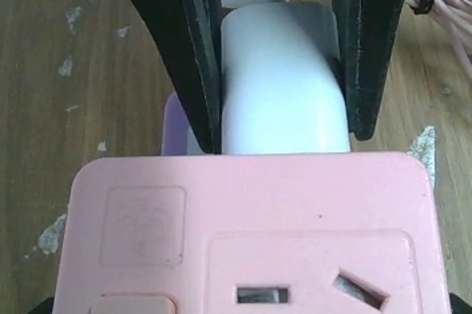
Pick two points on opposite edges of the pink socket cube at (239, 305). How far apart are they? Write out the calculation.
Physical span ≈ 5.8 cm
Endpoints: (54, 305), (448, 305)
Span in the image = 448 - 54 = 394 px
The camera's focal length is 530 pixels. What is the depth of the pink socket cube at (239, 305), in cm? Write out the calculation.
Distance = focal length × physical span / span in the image = 530 × 5.8 / 394 = 7.8 cm
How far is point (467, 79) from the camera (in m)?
0.19
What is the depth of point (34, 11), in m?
0.22
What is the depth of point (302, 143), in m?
0.10
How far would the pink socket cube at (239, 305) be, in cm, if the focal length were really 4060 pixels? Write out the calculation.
Distance = focal length × physical span / span in the image = 4060 × 5.8 / 394 = 59.8 cm
